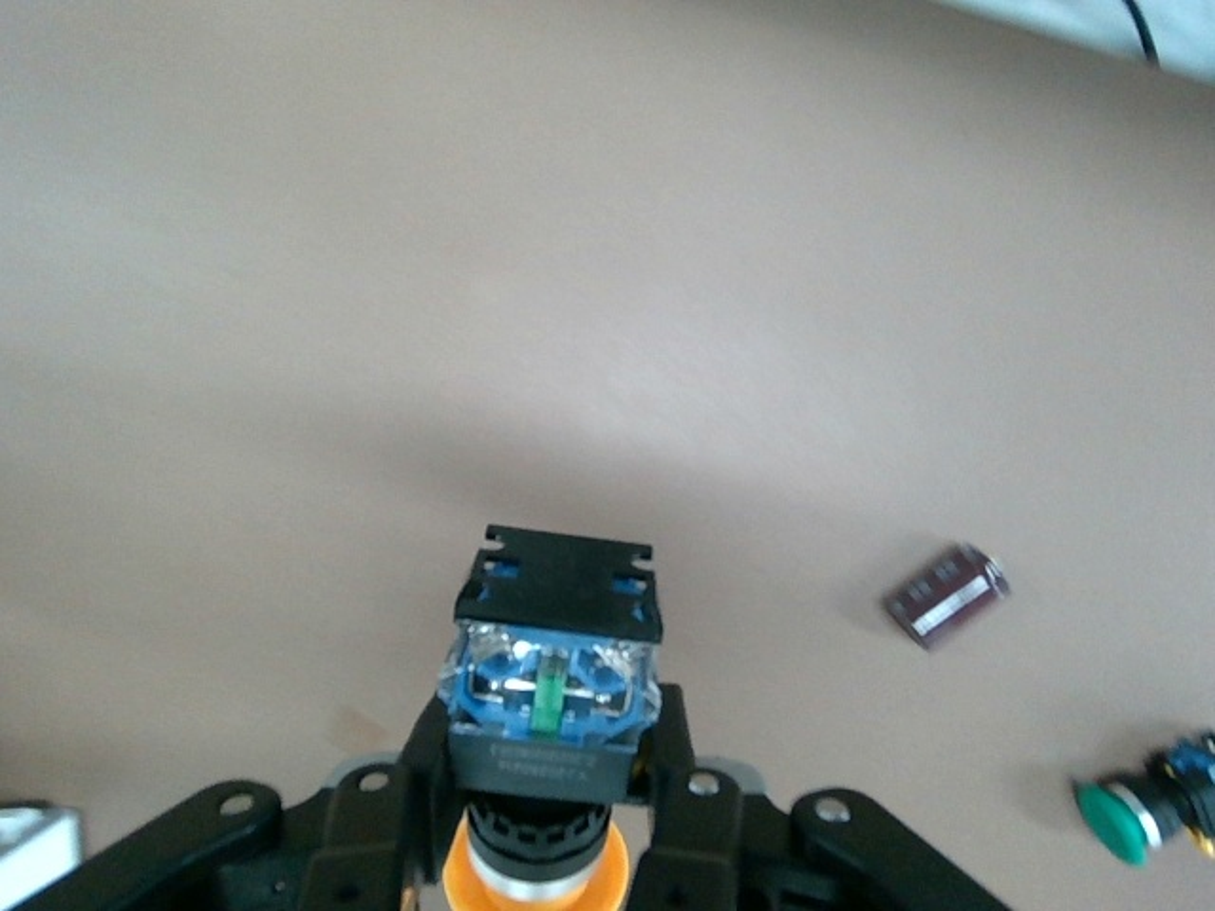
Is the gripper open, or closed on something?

The gripper is closed on an object, with its black fingers on either side of it.

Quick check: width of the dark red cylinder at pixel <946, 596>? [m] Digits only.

0.033

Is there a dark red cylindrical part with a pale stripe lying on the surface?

Yes, a dark red cylinder with a pale stripe is lying on the right side of the surface.

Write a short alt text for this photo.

A black gripper holds a push-button switch above a plain beige surface with a few small parts lying on it.

